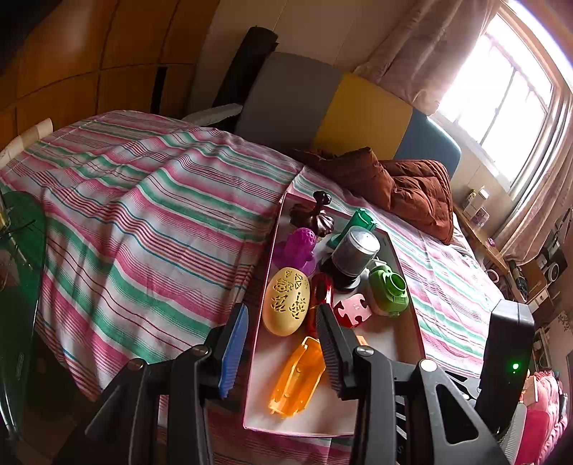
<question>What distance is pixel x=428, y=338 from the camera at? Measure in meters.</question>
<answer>About 0.251 m.</answer>
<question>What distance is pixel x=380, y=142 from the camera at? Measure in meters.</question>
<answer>About 0.861 m.</answer>
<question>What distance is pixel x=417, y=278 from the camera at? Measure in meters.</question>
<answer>About 0.344 m.</answer>
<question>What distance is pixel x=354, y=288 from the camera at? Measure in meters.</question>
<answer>About 0.258 m.</answer>
